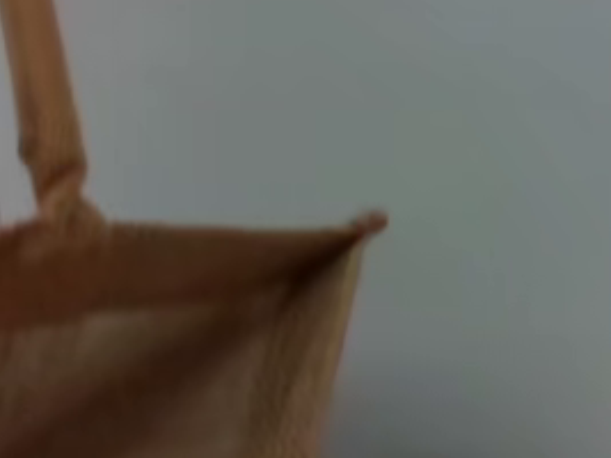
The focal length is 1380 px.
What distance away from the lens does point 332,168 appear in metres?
0.50

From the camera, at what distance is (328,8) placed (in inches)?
18.90

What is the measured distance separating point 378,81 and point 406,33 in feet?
0.07

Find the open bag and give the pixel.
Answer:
[44,427]

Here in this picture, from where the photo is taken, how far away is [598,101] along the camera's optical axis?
419 millimetres

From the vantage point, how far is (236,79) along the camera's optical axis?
51.9 centimetres

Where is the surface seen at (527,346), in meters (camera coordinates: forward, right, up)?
(0.465, 0.075, -0.040)

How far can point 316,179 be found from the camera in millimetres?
507

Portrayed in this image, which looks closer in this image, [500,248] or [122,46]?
[500,248]

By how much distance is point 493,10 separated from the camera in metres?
0.43

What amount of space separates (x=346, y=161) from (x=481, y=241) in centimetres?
6.1

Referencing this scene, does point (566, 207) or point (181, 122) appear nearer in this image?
point (566, 207)

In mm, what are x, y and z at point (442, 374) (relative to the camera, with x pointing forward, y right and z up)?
(494, 49, -52)

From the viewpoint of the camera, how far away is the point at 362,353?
1.702 feet

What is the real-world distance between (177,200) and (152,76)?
5.1 cm

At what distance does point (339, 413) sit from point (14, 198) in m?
0.22

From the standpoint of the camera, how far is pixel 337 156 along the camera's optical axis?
0.50 m
